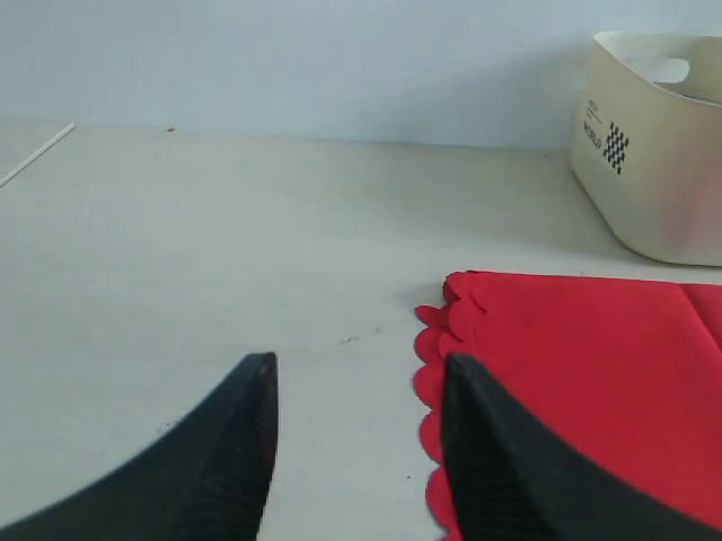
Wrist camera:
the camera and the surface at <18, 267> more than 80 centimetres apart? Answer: No.
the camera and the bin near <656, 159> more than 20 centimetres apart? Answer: Yes.
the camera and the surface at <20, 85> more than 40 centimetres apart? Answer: Yes.
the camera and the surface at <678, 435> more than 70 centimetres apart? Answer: No.
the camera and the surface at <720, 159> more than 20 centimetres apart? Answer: Yes.
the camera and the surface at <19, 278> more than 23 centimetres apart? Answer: Yes.
